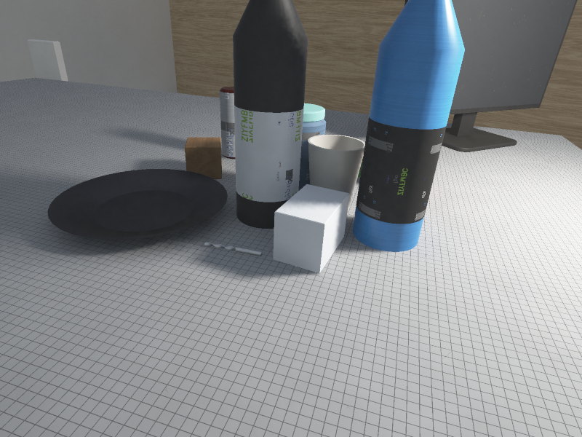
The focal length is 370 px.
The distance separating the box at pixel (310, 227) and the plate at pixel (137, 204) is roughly 0.285m.
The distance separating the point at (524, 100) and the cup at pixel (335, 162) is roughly 0.834m.
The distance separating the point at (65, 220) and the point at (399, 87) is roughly 0.425m.
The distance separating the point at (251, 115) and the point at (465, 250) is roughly 0.321m.
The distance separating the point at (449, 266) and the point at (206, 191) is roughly 0.358m.
